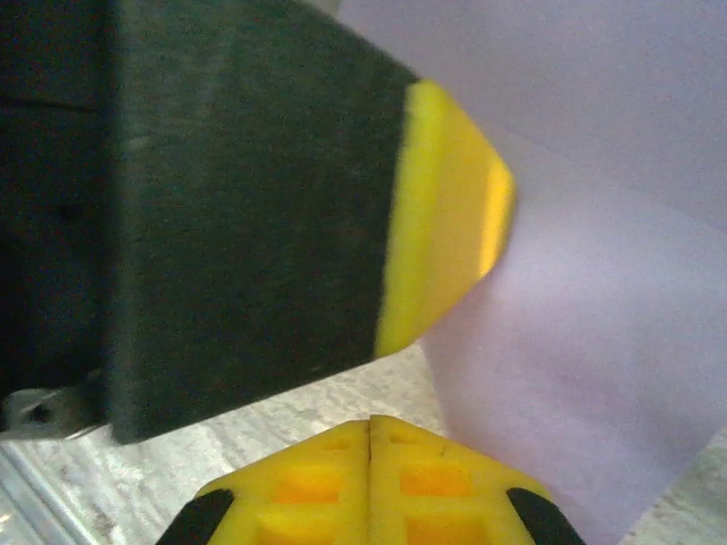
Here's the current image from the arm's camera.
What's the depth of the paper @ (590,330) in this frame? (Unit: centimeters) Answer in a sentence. In this image, the depth of the paper @ (590,330) is roughly 8.3 centimetres.
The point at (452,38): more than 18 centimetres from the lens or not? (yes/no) no
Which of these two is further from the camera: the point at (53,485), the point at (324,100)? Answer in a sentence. Measured from the camera, the farther of the point at (53,485) and the point at (324,100) is the point at (53,485).
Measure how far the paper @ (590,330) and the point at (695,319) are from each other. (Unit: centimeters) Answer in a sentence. The vector from the paper @ (590,330) to the point at (695,319) has a length of 1.6 centimetres.
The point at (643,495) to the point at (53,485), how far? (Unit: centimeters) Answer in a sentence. The segment joining the point at (643,495) and the point at (53,485) has a length of 26.3 centimetres.
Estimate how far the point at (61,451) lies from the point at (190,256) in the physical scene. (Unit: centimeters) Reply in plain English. Straight-line distance, the point at (190,256) to the point at (61,451): 22.5 centimetres.
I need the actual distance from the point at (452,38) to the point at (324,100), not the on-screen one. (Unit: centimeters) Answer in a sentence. The direct distance between the point at (452,38) and the point at (324,100) works out to 5.1 centimetres.
